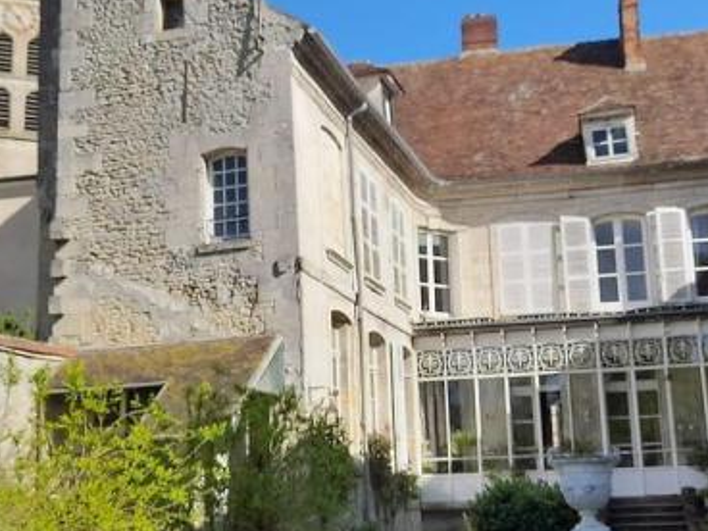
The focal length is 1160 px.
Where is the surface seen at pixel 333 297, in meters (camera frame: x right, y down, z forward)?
(-0.27, 0.42, 15.72)

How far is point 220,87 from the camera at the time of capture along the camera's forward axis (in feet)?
50.8

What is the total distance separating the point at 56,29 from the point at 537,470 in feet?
33.2

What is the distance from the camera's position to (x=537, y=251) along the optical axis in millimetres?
20386

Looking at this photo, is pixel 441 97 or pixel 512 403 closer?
pixel 512 403

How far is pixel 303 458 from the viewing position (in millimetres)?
10463

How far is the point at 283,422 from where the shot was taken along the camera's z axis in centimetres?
1061

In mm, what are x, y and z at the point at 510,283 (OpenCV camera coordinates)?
(2764, 319, 20414)

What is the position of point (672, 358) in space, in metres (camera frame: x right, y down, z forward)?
(5.06, 1.48, 18.42)

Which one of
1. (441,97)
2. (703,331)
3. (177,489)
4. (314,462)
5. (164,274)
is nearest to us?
(177,489)

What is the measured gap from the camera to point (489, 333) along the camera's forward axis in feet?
62.0

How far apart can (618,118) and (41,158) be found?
992 cm

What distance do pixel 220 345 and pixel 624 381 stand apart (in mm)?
7534

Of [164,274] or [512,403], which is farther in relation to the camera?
[512,403]

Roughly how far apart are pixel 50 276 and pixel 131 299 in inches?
53.8

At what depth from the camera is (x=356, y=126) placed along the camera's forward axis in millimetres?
17428

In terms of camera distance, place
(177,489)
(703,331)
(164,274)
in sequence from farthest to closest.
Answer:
1. (703,331)
2. (164,274)
3. (177,489)

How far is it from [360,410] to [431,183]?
5.44m

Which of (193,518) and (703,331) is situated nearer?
(193,518)

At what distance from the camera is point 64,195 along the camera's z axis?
52.5 feet

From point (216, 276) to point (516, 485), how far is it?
15.3 ft

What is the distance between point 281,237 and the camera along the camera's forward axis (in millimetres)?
14669

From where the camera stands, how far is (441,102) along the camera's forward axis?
76.0 feet
